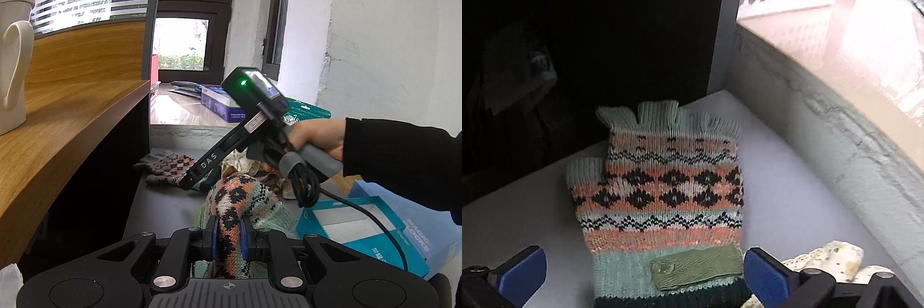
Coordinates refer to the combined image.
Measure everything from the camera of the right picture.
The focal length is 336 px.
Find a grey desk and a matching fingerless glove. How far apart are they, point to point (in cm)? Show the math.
Grey desk: at (786, 185), depth ≈ 22.0 cm
Matching fingerless glove: at (660, 212), depth ≈ 19.7 cm
Offset in the image plane ≈ 9.1 cm
Depth offset = 22.0 - 19.7 = 2.3 cm
Straight-line distance = sqrt(offset in the image plane^2 + depth offset^2) = sqrt(9.1^2 + 2.3^2) = 9.4 cm
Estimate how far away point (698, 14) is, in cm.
21.6
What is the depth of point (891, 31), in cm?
30.0
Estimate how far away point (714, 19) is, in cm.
21.9
